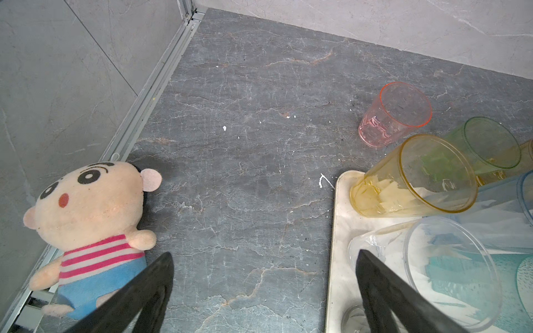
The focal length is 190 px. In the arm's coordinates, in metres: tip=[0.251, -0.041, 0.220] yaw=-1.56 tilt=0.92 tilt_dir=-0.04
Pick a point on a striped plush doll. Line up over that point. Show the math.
Striped plush doll: pixel (89, 207)
Going straight down, the gripper lands at: (256, 258)
Gap right in the image ≈ -0.195 m
Gap up in the image ≈ 0.050 m
Image right, in the arm's axes = (cos(yaw), sin(yaw)) = (cos(-1.56), sin(-1.56)) = (0.011, -1.000)
Image up, in the arm's axes = (-sin(yaw), cos(yaw)) = (1.000, 0.011)
Move = gap right × image right + gap up × image up = -0.195 × (0.011, -1.000) + 0.050 × (1.000, 0.011) = (0.048, 0.196) m
Goal = tip + move = (0.251, -0.041) + (0.048, 0.196) = (0.299, 0.155) m
Length of the move = √(0.048² + 0.196²) = 0.202 m
Lined up before moving (within 0.02 m)? 0.202 ≥ 0.02, so no
